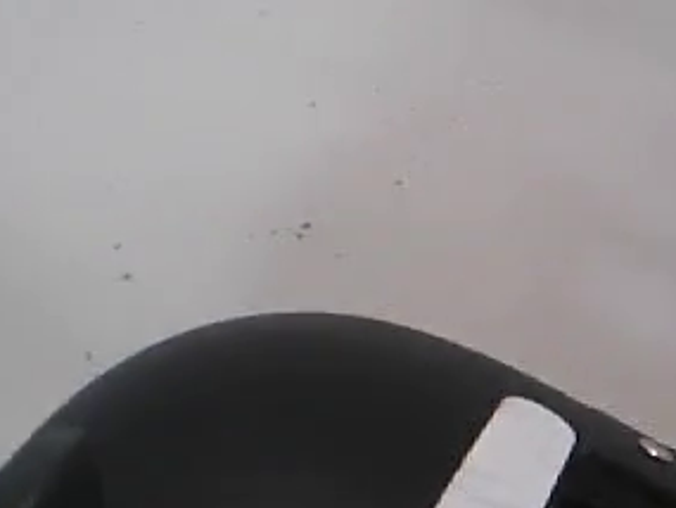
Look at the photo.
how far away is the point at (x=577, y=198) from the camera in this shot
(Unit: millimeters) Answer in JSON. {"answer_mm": 662}
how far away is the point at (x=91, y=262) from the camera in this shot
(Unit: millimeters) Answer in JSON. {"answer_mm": 744}
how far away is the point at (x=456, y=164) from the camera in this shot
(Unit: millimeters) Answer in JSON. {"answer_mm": 658}
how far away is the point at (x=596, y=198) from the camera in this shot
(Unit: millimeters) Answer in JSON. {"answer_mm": 660}
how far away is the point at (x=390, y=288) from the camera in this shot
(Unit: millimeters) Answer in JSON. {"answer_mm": 725}
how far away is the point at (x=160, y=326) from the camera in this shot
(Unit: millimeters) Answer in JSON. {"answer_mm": 772}
